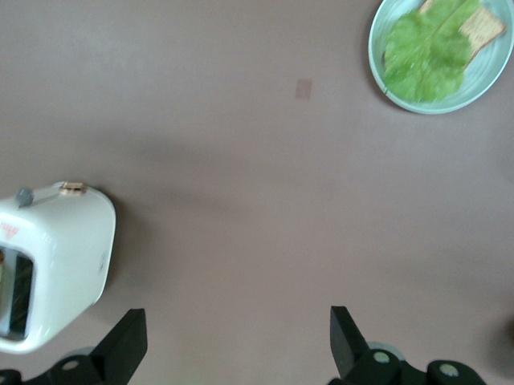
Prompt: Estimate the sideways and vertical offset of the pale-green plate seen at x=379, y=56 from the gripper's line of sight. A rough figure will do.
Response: Right by 0.18 meters, up by 0.24 meters.

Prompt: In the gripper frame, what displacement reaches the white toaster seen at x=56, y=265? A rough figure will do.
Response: Left by 0.27 meters, down by 0.05 meters, forward by 0.25 meters.

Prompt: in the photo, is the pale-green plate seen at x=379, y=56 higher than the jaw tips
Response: Yes.

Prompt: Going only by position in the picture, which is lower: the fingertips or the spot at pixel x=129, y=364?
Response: The spot at pixel x=129, y=364.

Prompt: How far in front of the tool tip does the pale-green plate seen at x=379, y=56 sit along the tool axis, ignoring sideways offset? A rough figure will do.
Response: Roughly 0.31 meters.

